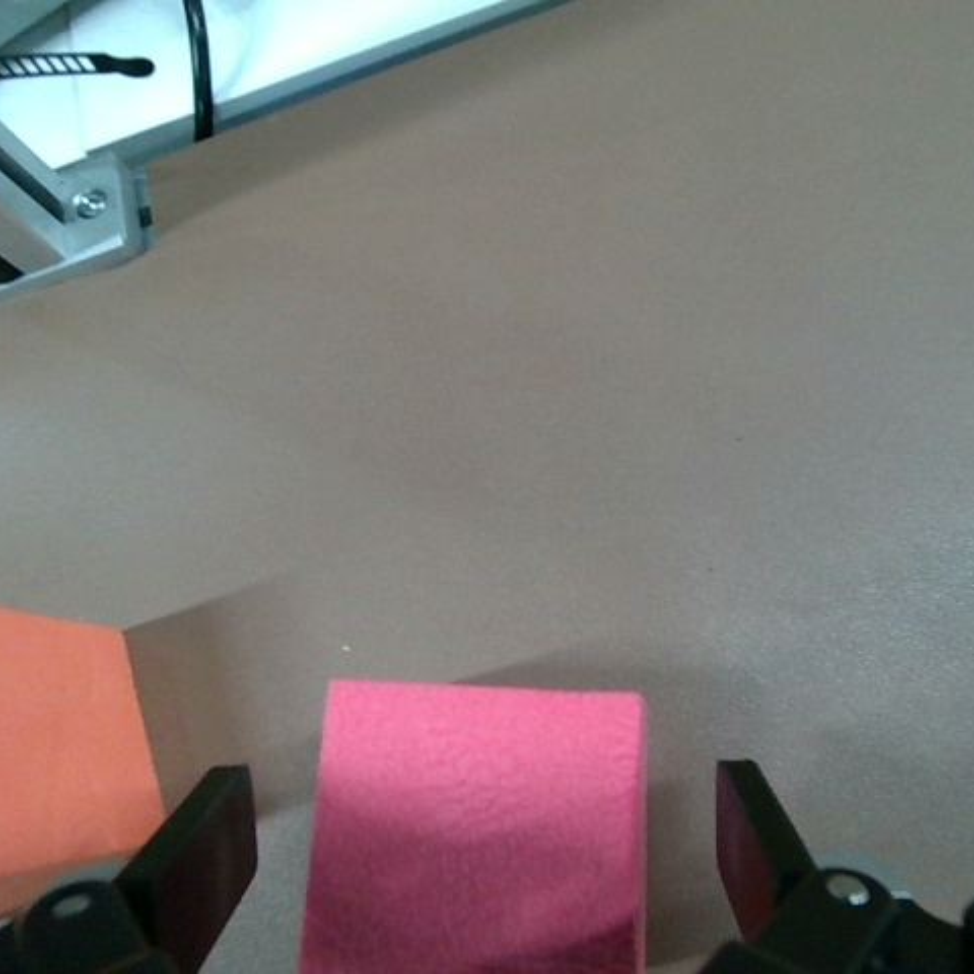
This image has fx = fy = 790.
Distance from the fingertips to the metal frame rail at pixel 27,193: 24 cm.
The orange block at pixel 7,753 lies at roughly 17 cm from the camera.
The lateral offset of the orange block at pixel 7,753 from the gripper fingertips is 11 cm left.
According to the wrist camera, the pinkish-red block at pixel 496,772 sits relative to the claw's center line at 1 cm up.
